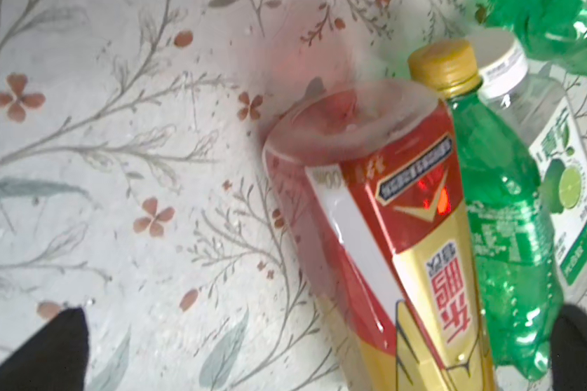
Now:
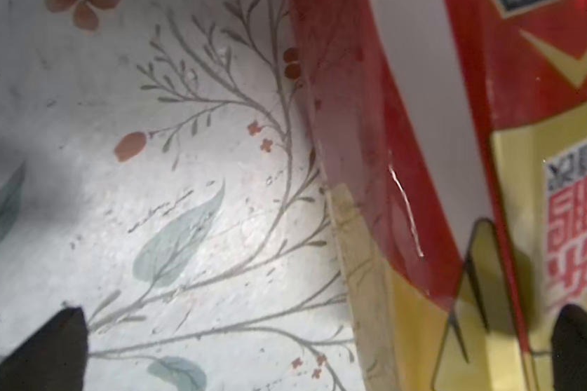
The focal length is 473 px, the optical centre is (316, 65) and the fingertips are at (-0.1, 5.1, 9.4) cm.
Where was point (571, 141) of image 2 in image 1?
[436, 247]
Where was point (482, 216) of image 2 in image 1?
[399, 299]
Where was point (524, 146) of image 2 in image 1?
[411, 258]
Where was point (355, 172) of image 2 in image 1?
[326, 278]
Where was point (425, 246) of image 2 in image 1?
[373, 322]
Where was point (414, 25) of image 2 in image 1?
[344, 216]
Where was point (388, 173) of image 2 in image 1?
[346, 286]
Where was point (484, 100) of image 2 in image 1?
[385, 243]
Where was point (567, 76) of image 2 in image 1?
[424, 218]
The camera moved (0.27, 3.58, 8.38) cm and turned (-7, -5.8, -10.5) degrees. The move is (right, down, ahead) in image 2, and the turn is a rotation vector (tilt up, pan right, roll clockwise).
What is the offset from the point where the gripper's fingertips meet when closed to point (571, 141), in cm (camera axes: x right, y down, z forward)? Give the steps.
In image 1: (436, 247)
Lens distortion: small
With the camera's turn undone = (436, 247) rotated by (7, 5.8, 10.5) degrees = (452, 210)
Parallax in x = 452 - 571 = -119 px
Pixels from centre = 452 - 316 = 136 px
Depth = (focal length × move right - pixels from centre × move ahead) / parallax = (473 × 0.27 - 136 × 8.38) / (-119) = (127.71 - 1139.68) / (-119) = -1011.97 / (-119) = 8.5 cm
Right of the camera = (x - centre x) × depth / focal length = (571 - 316) × 8.5 / 473 = 4.6 cm
Down from the camera = (y - centre y) × depth / focal length = (141 - 65) × 8.5 / 473 = 1.4 cm
From the fingertips = (right, down, depth) - fingertips = (4.6, 1.4, 8.5) - (-0.1, 5.1, 9.4) = (4.7, -3.7, -0.9) cm
Between the fingers? no
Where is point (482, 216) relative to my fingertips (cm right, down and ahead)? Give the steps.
In image 1: (399, 299)
Lens distortion: small, but non-square pixels can throw off triangulation
Estimated depth ≈ 8.7 cm
Right of the camera ≈ 3.1 cm
Down from the camera ≈ 2.6 cm
From the fingertips = (right, down, depth) - fingertips = (3.1, 2.6, 8.7) - (-0.1, 5.1, 9.4) = (3.2, -2.5, -0.7) cm
Between the fingers? no
